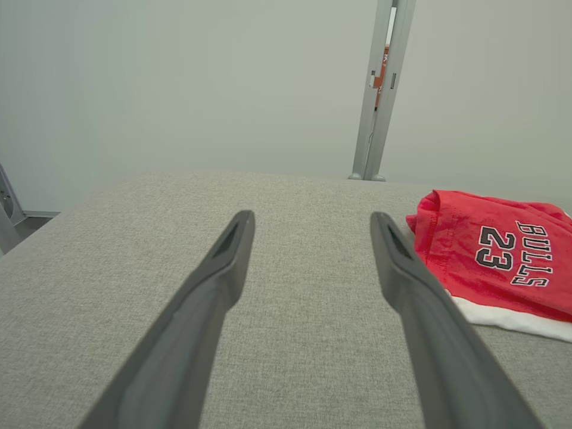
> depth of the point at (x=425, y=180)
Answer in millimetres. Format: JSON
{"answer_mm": 783}
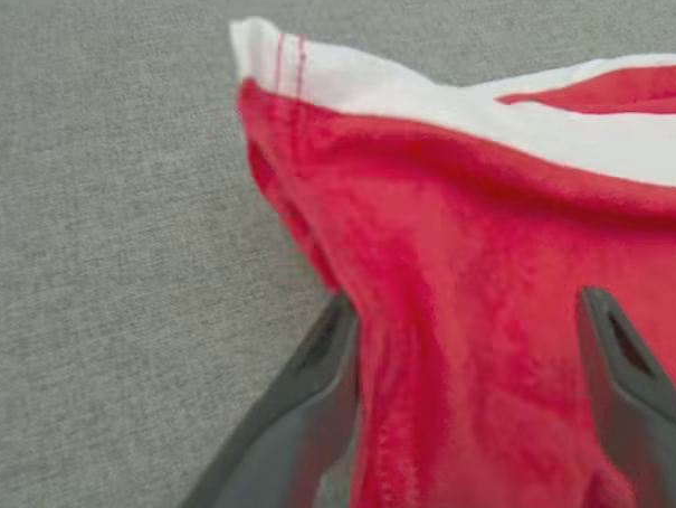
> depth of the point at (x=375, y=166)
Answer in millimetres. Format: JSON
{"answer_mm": 129}
